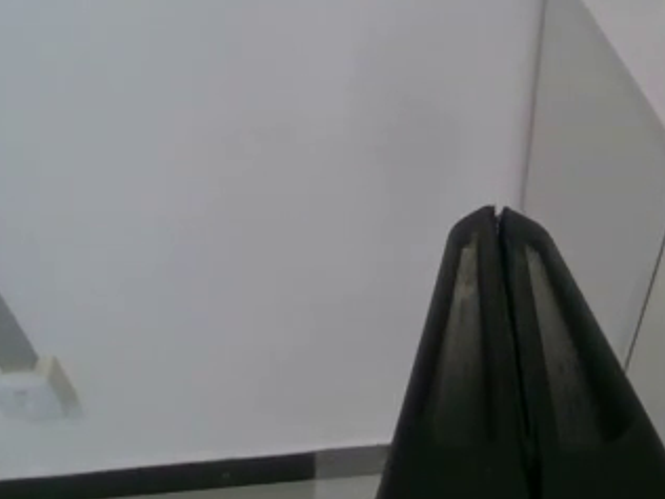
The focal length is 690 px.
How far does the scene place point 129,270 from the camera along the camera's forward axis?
70.4 centimetres

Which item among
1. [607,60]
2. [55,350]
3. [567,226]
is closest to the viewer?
[607,60]

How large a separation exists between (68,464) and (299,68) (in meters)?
0.627

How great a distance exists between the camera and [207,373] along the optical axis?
81.1 cm

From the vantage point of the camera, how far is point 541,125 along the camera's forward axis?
55.4cm

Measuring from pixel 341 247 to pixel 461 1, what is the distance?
0.265 metres

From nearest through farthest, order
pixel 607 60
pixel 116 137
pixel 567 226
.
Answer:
pixel 607 60 → pixel 567 226 → pixel 116 137

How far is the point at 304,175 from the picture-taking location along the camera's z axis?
63.3cm

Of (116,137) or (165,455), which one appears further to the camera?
(165,455)

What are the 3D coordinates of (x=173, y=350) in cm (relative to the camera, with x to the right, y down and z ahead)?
(-16.9, 11.1, 78.2)

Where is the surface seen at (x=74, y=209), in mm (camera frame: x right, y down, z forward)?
(-226, -36, 655)

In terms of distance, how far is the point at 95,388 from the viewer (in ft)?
2.698

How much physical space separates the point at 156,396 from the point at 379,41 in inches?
19.79

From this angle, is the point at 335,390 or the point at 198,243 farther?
the point at 335,390

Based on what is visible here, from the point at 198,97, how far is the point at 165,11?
7.2 centimetres

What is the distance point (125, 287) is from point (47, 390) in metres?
0.166

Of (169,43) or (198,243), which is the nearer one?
(169,43)

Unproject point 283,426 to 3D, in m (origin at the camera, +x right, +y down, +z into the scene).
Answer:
(-0.059, 0.223, 0.881)

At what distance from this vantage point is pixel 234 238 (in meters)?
0.680

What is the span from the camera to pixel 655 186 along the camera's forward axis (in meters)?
0.314

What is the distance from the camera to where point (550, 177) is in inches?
20.74

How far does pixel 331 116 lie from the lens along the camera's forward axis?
23.34 inches

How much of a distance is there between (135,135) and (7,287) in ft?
0.750
